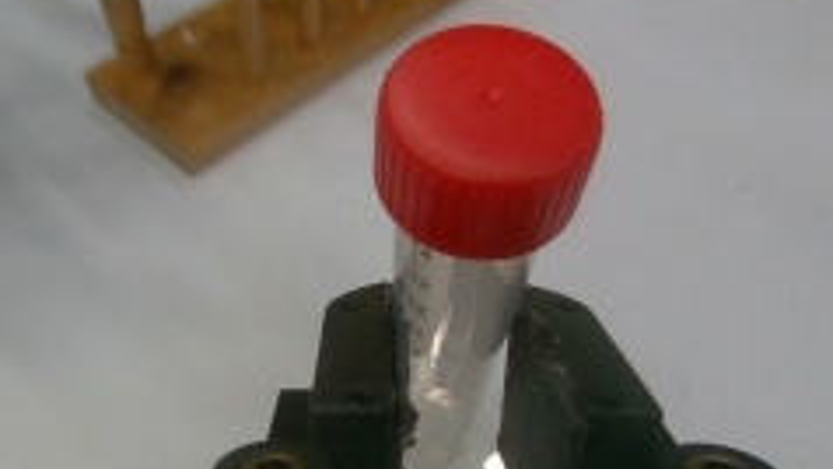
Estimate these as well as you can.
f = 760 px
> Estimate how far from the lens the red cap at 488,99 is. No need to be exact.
I'd estimate 6 centimeters.
